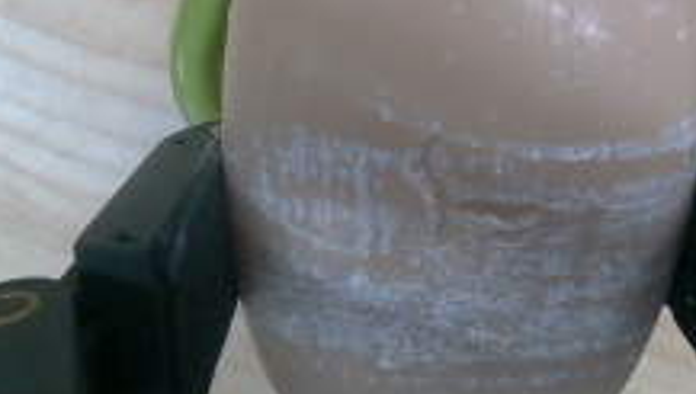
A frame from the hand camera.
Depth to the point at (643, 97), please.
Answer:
Somewhere near 3 in.
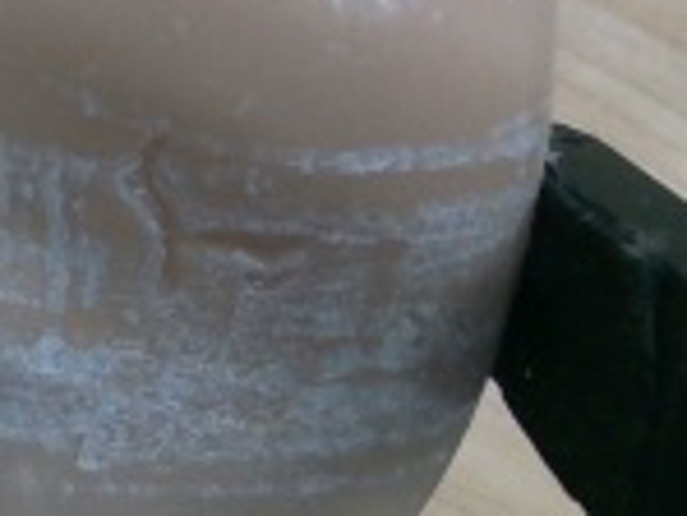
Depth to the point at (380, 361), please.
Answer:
Somewhere near 3 in.
